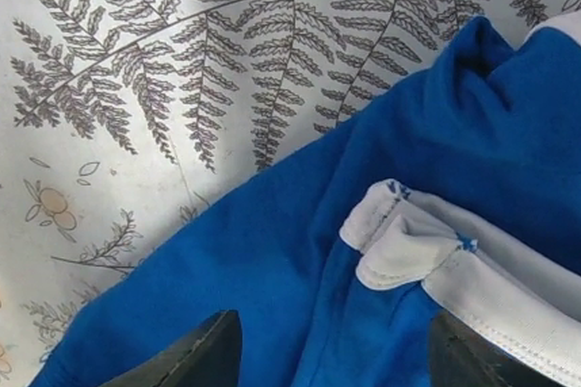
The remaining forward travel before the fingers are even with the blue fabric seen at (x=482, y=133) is 0.020 metres.
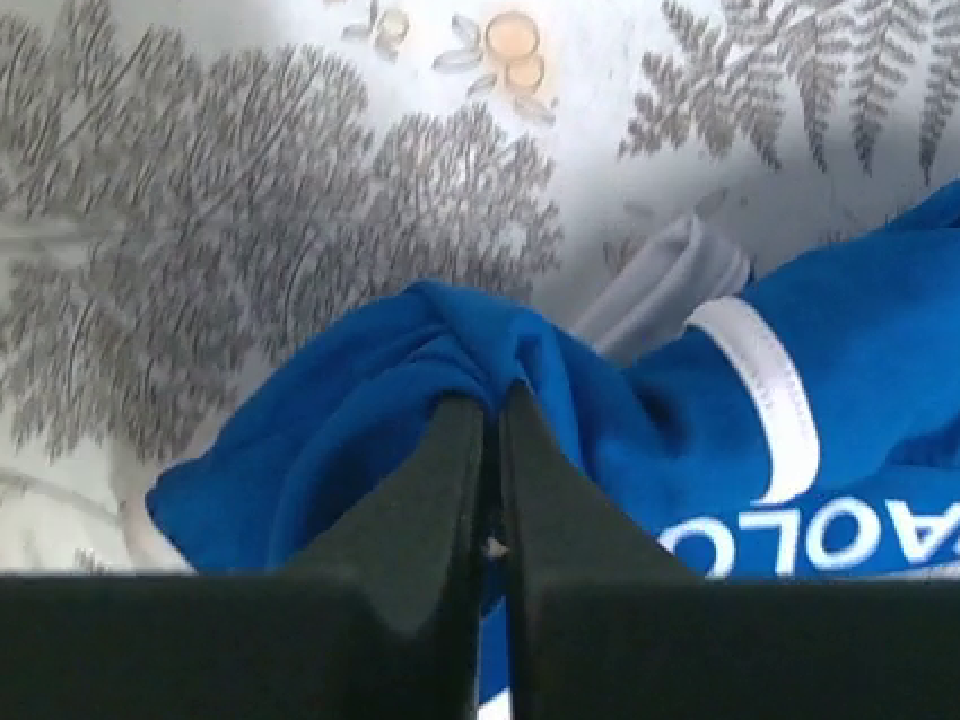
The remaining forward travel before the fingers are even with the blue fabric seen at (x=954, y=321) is 0.032 metres.
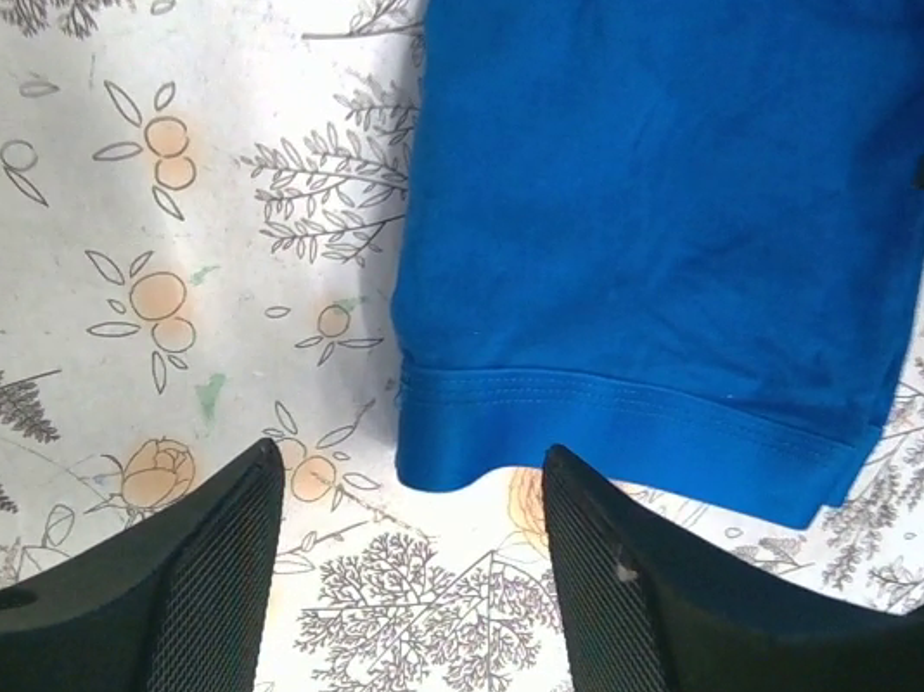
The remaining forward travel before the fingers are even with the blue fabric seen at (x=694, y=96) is 0.105 metres.
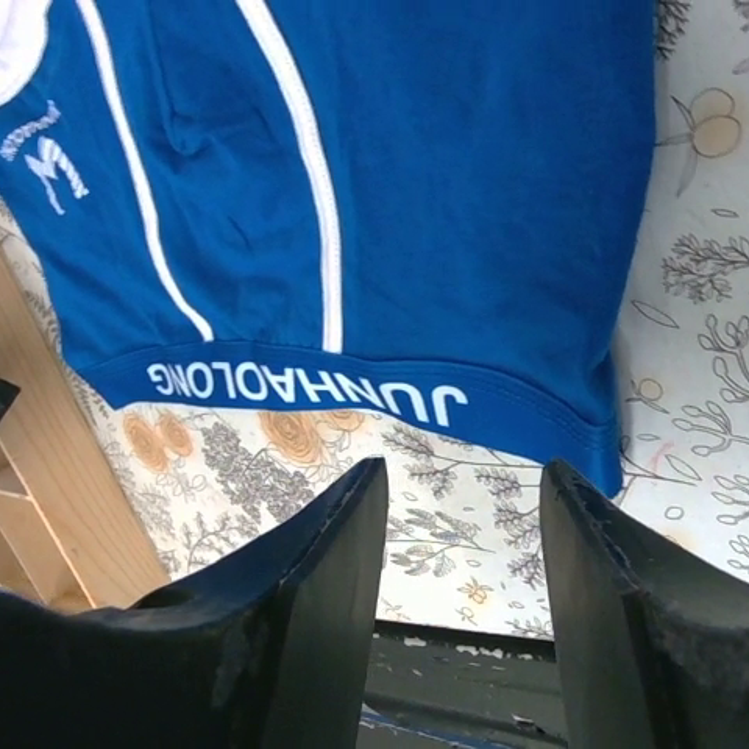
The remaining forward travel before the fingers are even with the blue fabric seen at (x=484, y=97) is 0.084 metres.
